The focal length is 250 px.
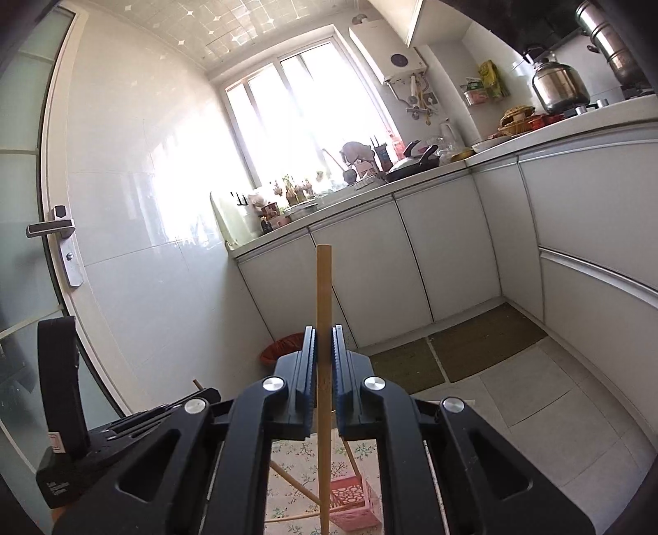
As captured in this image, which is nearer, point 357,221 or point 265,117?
point 357,221

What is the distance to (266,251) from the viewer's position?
3.877 ft

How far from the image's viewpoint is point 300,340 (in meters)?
1.189

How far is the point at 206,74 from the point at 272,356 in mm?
2229

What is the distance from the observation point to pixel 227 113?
1.678 m

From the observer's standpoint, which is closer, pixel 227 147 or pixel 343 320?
pixel 343 320

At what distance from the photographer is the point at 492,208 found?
91.6cm

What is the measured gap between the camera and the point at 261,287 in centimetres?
123.2

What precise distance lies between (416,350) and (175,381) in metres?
1.051

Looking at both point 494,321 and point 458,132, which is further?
point 458,132

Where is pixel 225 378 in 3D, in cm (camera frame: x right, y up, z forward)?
(-37.1, -39.4, 83.4)

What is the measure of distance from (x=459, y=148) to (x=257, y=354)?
156.5cm

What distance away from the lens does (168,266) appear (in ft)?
2.499

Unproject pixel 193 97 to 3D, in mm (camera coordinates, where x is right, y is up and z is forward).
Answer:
(-862, 1148, 1209)

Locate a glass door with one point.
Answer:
[32,246]

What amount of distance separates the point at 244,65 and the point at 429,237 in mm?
1983

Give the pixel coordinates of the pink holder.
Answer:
[353,499]

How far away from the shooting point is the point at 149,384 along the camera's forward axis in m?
0.515

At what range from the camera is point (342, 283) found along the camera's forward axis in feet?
3.849
